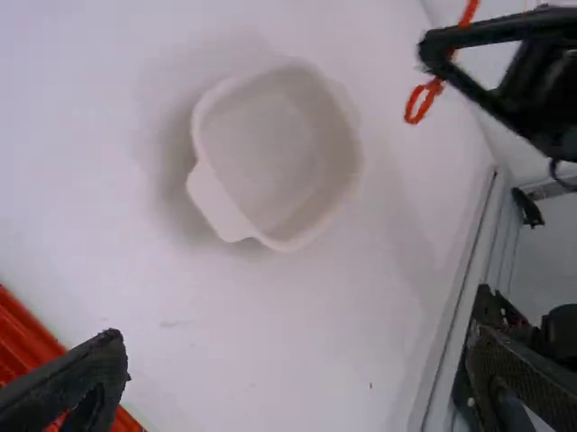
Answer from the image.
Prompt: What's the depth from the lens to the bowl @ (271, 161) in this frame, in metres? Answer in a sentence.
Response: The depth is 0.342 metres.

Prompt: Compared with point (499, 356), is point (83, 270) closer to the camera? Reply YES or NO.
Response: NO

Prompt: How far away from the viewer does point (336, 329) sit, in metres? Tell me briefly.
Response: About 0.354 metres.

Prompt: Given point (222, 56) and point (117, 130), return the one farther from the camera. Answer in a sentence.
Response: Point (222, 56), it's more distant.

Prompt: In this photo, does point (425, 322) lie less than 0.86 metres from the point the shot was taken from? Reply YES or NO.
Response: YES

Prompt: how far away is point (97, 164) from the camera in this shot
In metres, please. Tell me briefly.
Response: Around 0.234 metres.

